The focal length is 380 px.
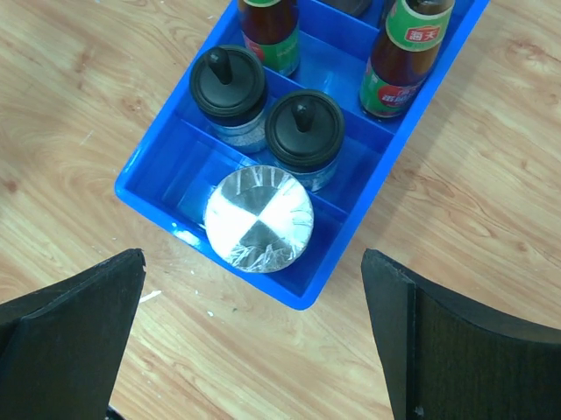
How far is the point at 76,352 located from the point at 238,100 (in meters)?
0.234

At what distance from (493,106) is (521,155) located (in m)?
0.058

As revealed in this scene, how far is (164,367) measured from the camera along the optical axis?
381 millimetres

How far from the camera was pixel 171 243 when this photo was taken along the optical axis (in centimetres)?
39.9

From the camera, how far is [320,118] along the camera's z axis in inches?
11.28

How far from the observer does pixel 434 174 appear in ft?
1.284

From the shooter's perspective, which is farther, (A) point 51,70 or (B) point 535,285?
(A) point 51,70

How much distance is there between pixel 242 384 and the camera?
374mm

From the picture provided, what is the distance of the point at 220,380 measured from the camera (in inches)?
14.80

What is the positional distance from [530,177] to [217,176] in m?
0.319

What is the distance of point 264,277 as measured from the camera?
302 mm

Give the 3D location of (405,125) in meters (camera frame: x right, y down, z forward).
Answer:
(0.102, -0.070, 0.312)

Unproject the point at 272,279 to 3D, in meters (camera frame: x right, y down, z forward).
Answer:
(-0.007, 0.056, 0.307)

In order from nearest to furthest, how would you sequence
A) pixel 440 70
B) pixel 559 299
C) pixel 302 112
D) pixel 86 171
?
pixel 302 112 < pixel 440 70 < pixel 559 299 < pixel 86 171

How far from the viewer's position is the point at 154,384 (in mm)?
380

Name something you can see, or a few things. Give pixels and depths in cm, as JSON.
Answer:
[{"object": "shaker", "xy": [258, 219], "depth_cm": 23.5}]

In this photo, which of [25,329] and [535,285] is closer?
[25,329]

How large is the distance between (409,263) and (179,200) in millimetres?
247
